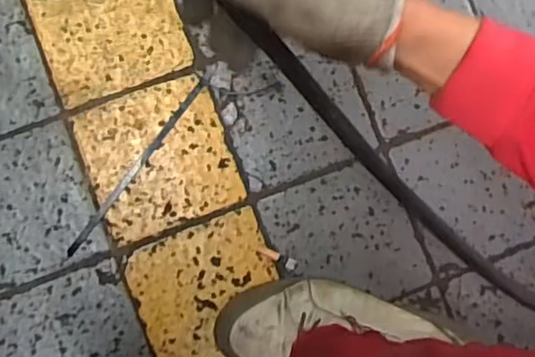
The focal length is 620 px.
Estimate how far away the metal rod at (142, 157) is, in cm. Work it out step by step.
Endpoints: (208, 75), (66, 258)
Real size ≈ 24.4 cm
Size in pixels = sqrt((208 - 66)^2 + (258 - 75)^2) = 232 px
Distance from the camera = focal length * real size / size in pixels = 620 * 24.4 / 232 = 65.2 cm
